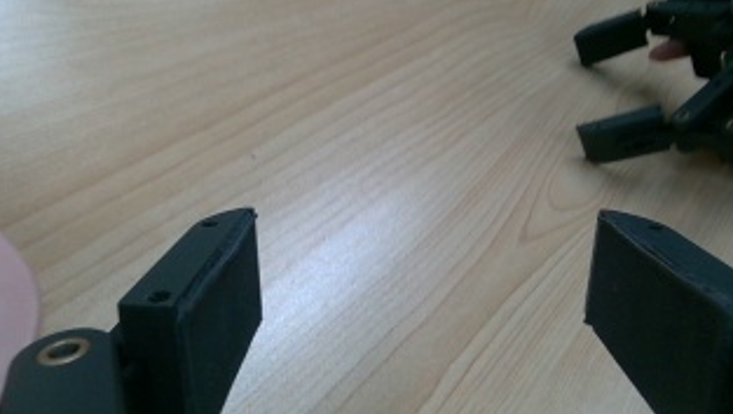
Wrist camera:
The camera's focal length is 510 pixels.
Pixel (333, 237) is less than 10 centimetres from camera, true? No
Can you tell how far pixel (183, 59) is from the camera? Depth: 24.7 centimetres.
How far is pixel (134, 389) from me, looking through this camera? Approximately 6.9 centimetres.
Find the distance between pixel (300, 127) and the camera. Roughly 23.5 centimetres from the viewpoint.
